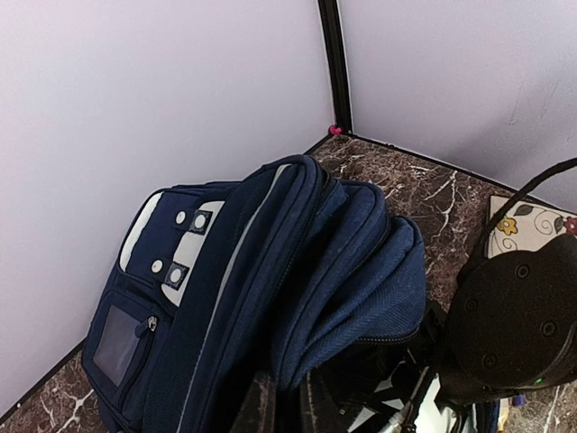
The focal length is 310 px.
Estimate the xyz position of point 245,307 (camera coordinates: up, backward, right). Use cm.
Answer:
(-2.9, -9.9, -1.2)

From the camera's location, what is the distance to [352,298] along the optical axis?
8.7cm

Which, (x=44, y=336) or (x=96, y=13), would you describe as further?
(x=44, y=336)

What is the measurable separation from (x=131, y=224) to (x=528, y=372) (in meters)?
0.500

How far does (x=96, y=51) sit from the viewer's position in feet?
1.038

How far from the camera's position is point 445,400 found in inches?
6.28

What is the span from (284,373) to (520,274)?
0.101 m

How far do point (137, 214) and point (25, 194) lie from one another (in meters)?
0.180

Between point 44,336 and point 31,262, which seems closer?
point 31,262

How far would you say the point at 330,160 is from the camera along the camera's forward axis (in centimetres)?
63.9

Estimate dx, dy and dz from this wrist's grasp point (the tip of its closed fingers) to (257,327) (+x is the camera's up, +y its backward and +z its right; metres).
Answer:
(0.018, -0.005, -0.010)

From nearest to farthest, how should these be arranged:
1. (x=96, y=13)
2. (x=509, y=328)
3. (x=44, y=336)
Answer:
(x=509, y=328)
(x=96, y=13)
(x=44, y=336)

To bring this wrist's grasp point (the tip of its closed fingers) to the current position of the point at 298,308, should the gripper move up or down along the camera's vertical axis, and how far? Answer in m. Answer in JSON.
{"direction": "up", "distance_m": 0.028}

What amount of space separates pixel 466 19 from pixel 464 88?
0.458 feet

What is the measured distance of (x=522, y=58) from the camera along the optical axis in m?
0.369

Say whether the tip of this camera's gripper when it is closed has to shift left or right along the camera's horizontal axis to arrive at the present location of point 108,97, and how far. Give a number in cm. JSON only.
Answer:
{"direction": "left", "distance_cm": 23.8}

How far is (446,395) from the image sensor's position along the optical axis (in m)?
0.158

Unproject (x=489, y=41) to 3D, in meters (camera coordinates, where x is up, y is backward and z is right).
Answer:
(0.311, -0.396, 0.369)

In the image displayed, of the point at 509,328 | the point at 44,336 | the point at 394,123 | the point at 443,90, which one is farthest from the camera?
the point at 394,123

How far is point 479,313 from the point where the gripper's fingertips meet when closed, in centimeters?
8.6

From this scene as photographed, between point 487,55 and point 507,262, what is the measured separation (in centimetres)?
51.7

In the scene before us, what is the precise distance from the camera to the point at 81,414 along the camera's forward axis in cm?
32.9

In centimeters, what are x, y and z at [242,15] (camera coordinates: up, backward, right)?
(34.7, -45.3, -6.5)

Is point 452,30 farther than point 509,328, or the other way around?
point 452,30

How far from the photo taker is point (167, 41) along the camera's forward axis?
0.383 metres

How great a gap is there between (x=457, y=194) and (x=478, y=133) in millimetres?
162

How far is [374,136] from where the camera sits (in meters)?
0.745
